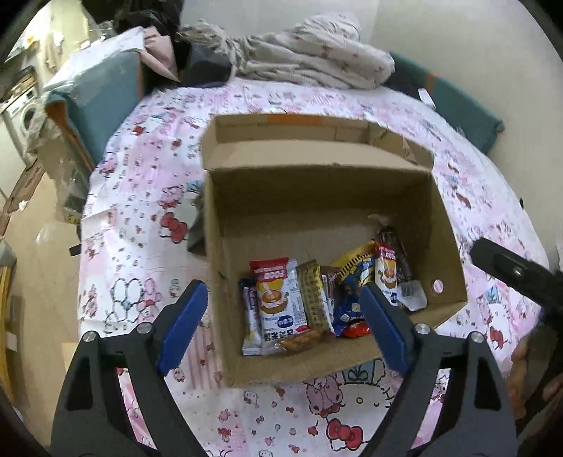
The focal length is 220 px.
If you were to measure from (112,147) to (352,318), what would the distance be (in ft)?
1.882

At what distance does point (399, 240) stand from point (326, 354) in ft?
0.677

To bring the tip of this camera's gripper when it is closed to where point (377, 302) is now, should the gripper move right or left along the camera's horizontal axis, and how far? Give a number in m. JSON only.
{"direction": "right", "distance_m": 0.045}

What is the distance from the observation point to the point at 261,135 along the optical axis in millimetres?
338

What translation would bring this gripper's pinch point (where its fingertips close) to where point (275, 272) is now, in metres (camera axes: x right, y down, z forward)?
(-0.008, 0.016, 0.102)

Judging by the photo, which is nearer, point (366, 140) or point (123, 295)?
point (123, 295)

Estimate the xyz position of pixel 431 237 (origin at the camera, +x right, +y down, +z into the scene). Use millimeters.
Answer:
(207, 17, 251)

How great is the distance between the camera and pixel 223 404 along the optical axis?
172mm

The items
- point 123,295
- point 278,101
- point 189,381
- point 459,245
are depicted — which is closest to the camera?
point 189,381

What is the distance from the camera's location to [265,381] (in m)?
0.132

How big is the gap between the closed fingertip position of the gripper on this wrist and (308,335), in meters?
0.111

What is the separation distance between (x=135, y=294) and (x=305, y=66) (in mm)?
941

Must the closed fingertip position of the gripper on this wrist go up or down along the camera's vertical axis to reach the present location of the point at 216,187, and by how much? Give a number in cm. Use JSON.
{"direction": "up", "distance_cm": 7.2}

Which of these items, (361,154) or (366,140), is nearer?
(361,154)

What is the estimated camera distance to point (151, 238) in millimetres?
278

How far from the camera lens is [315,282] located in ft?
0.776

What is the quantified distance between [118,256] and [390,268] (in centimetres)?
37.6

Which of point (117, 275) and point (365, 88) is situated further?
point (365, 88)

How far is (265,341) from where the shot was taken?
8.10 inches

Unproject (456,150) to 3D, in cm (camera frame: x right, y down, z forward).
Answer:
(67.1, -28.8, 59.9)

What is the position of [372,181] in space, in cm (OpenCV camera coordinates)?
(10.8, -5.3, 24.3)

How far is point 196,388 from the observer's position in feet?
0.582

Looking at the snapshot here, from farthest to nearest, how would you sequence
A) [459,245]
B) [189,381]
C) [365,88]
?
1. [365,88]
2. [459,245]
3. [189,381]

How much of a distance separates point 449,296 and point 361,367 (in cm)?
15.0

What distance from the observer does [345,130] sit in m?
0.365

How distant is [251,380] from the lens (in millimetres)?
133

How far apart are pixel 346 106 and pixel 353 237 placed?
54.1 cm
